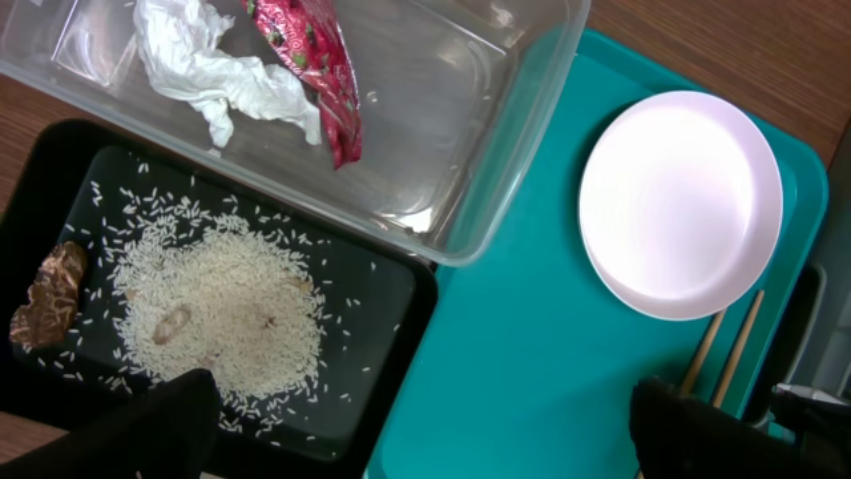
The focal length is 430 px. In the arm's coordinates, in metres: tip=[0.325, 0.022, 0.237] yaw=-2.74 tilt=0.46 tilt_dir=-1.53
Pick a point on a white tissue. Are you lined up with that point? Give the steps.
White tissue: at (208, 79)
Going straight down, the gripper lands at: (372, 274)
Error right in the image: about -0.106 m
Error up in the image: about 0.129 m
Image right, in the arm's axes = (cos(yaw), sin(yaw)) = (cos(-2.74), sin(-2.74)) = (-0.920, -0.391)
Image up, in the arm's axes = (-sin(yaw), cos(yaw)) = (0.391, -0.920)
Move = error right * image right + error up * image up = -0.106 * (-0.920, -0.391) + 0.129 * (0.391, -0.920) = (0.148, -0.077) m
Target = tip + move = (0.325, 0.022) + (0.148, -0.077) = (0.473, -0.055) m
Distance to move = sqrt(0.148^2 + (-0.077)^2) = 0.167 m
Lined up (within 0.02 m)? 0.167 >= 0.02, so no
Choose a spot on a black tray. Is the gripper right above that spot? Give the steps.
Black tray: at (81, 155)
Going straight down, the gripper lands at: (372, 274)
Error right in the image: about -0.199 m
Error up in the image: about 0.084 m
Image right, in the arm's axes = (cos(yaw), sin(yaw)) = (cos(-2.74), sin(-2.74)) = (-0.920, -0.391)
Image up, in the arm's axes = (-sin(yaw), cos(yaw)) = (0.391, -0.920)
Move = error right * image right + error up * image up = -0.199 * (-0.920, -0.391) + 0.084 * (0.391, -0.920) = (0.216, 0.001) m
Target = tip + move = (0.325, 0.022) + (0.216, 0.001) = (0.541, 0.023) m
Distance to move = sqrt(0.216^2 + 0.001^2) = 0.216 m
Lined up (within 0.02 m)? 0.216 >= 0.02, so no
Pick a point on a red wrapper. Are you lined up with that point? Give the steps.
Red wrapper: at (297, 21)
Going straight down, the gripper lands at: (372, 274)
Error right in the image: about -0.053 m
Error up in the image: about 0.170 m
Image right, in the arm's axes = (cos(yaw), sin(yaw)) = (cos(-2.74), sin(-2.74)) = (-0.920, -0.391)
Image up, in the arm's axes = (-sin(yaw), cos(yaw)) = (0.391, -0.920)
Move = error right * image right + error up * image up = -0.053 * (-0.920, -0.391) + 0.170 * (0.391, -0.920) = (0.115, -0.136) m
Target = tip + move = (0.325, 0.022) + (0.115, -0.136) = (0.440, -0.114) m
Distance to move = sqrt(0.115^2 + (-0.136)^2) = 0.178 m
Lined up (within 0.02 m)? 0.178 >= 0.02, so no
